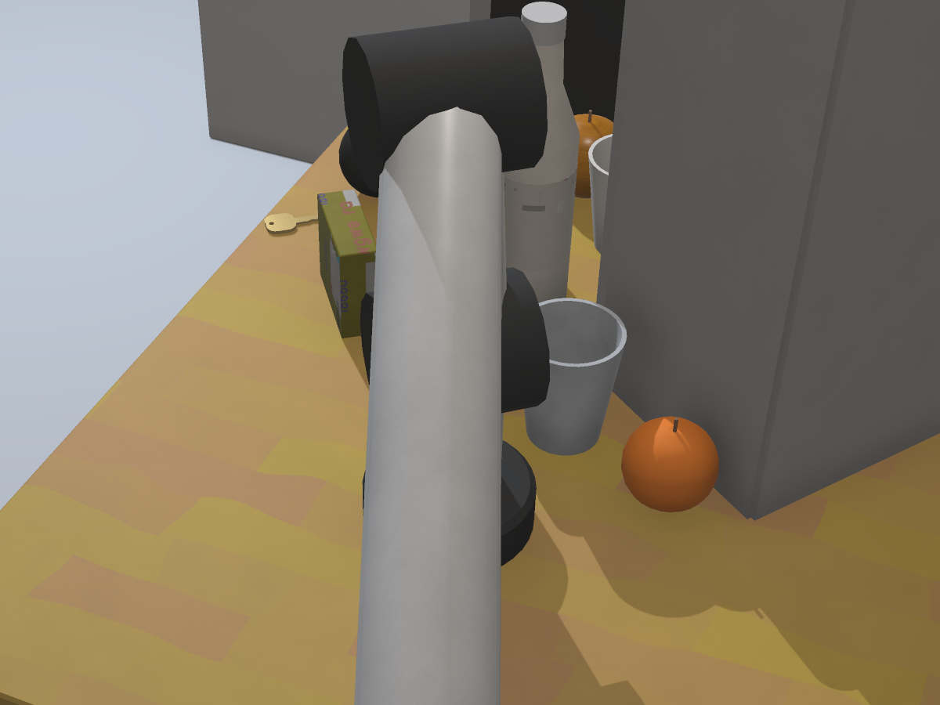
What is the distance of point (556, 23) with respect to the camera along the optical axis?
1.07m

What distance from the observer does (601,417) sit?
1074 millimetres

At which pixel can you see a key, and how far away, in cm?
(286, 222), 127.8 cm

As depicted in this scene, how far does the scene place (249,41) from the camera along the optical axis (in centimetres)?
291.2

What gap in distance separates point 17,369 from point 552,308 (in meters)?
1.66

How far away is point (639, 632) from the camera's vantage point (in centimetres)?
96.5

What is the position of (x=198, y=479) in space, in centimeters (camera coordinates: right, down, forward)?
(-17.6, 8.2, 105.6)

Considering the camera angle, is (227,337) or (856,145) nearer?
(856,145)

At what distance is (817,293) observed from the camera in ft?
3.07

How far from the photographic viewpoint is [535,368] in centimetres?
92.1

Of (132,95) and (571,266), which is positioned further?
(132,95)

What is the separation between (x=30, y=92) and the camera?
319.8 centimetres

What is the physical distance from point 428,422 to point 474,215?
12.0cm

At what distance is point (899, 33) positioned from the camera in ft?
2.77

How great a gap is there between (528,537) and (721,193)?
9.61 inches

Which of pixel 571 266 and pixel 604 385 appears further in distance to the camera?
pixel 571 266

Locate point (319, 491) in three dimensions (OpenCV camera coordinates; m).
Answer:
(-0.097, 0.090, 1.050)

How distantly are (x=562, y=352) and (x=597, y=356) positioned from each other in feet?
0.08
